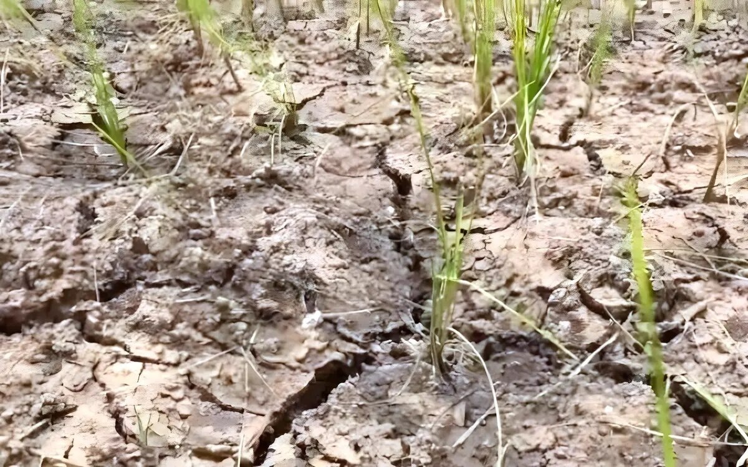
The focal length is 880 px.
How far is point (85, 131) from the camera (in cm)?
139.2
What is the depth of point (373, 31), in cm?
153.8
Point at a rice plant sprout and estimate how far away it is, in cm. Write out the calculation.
Pixel: (598, 57)
Endpoints: (586, 114), (607, 14)
Apparent size = sqrt((607 - 586)^2 + (114 - 14)^2) = 102 px
Real size: about 17.0 cm
Depth = focal length * real size / apparent size = 880 * 17.0 / 102 = 146.7 cm
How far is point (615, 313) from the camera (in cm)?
118.1
